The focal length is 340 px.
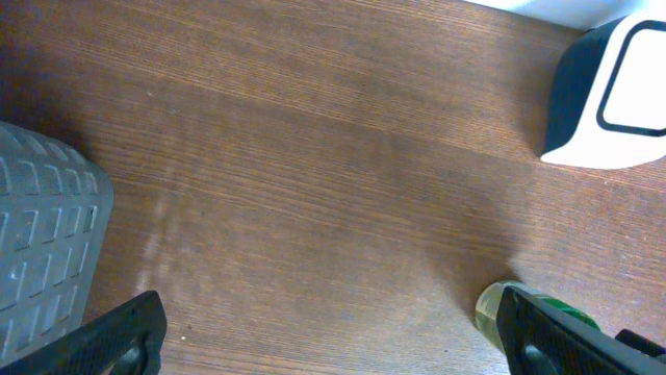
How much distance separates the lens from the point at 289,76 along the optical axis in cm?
33.6

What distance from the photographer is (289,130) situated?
13.19 inches

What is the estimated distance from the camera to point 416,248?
0.340 metres

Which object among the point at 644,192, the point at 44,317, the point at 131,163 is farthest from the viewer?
the point at 644,192

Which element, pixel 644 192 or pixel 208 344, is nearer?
pixel 208 344

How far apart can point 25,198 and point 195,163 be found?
143 millimetres

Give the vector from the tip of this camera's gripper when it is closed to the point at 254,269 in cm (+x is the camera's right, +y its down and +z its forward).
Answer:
(-7.7, 4.6, 23.6)

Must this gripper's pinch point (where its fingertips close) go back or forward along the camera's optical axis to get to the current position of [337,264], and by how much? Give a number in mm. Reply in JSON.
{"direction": "forward", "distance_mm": 241}

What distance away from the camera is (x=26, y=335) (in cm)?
22.6

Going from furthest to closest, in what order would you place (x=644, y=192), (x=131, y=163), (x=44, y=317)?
(x=644, y=192) > (x=131, y=163) > (x=44, y=317)

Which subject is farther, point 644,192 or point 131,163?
point 644,192

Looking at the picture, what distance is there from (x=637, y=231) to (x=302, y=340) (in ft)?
1.207

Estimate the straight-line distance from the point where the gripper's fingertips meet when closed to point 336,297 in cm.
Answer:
25.1

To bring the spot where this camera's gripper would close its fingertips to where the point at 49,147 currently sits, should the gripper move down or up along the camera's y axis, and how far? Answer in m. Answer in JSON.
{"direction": "up", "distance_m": 0.063}

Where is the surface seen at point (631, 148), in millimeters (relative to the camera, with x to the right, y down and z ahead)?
(259, -35, 291)

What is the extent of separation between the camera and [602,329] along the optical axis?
1.148ft

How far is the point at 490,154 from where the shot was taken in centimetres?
34.6

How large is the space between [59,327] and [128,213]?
0.107 m

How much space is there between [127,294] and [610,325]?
1.614 feet

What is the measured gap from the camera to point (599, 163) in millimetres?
324

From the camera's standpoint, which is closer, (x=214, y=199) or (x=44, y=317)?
(x=44, y=317)

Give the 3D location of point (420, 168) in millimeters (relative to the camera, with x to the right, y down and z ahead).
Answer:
(88, -20, 342)

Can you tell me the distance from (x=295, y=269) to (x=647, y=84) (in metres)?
0.341

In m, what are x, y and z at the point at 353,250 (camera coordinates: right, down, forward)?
(0.019, 0.062, 0.337)

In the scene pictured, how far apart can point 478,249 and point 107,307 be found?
370 mm

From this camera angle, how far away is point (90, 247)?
292mm

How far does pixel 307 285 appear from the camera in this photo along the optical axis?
1.096 feet
